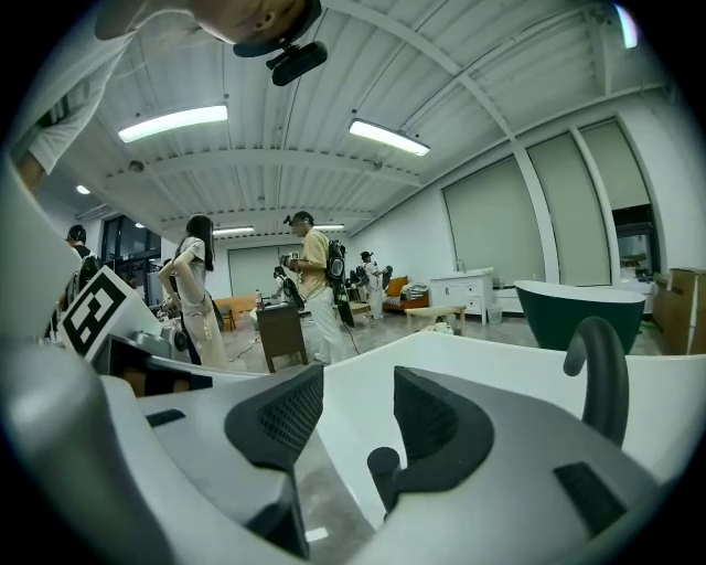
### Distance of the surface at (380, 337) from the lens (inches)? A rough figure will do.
Somewhere near 103 in.

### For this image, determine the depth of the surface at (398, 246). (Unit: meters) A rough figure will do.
Close to 4.37 m.

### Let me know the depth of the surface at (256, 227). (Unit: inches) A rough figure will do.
Roughly 161 in from the viewpoint.

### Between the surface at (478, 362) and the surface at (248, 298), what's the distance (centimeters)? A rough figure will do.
559 cm

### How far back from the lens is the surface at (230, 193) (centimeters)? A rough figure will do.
I'd say 252 cm.

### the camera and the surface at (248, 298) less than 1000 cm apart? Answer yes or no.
yes

